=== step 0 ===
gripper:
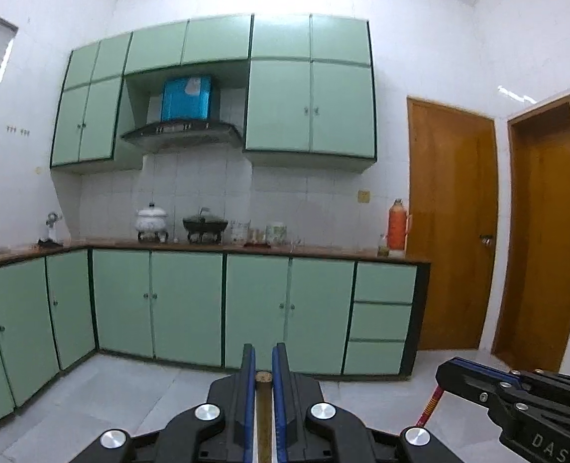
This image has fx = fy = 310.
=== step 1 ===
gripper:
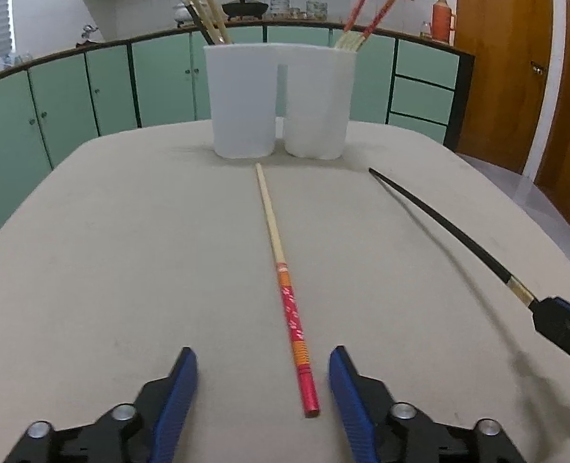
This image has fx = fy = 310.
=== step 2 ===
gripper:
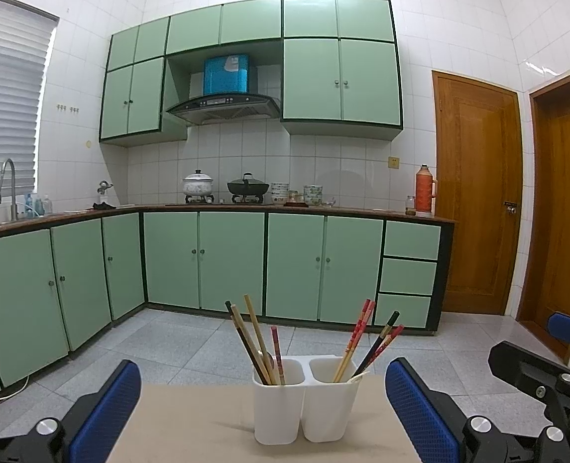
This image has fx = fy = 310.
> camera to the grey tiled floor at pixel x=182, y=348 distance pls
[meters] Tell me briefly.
Approximately 1.57 m.
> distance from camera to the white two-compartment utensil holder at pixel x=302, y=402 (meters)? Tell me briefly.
Roughly 0.37 m.
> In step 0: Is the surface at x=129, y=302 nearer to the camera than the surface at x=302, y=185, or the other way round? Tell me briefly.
The surface at x=129, y=302.
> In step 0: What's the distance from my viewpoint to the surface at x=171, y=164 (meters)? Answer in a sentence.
I'd estimate 2.21 m.
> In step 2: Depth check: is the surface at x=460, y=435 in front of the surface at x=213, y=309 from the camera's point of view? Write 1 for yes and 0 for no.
1
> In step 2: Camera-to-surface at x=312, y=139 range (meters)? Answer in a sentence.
That's 2.33 m.
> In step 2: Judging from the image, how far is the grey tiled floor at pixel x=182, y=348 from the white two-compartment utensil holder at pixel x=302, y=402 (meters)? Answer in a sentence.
It comes to 1.42 m.
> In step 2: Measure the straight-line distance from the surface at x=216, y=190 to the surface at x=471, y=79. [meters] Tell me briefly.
Approximately 2.44 m.
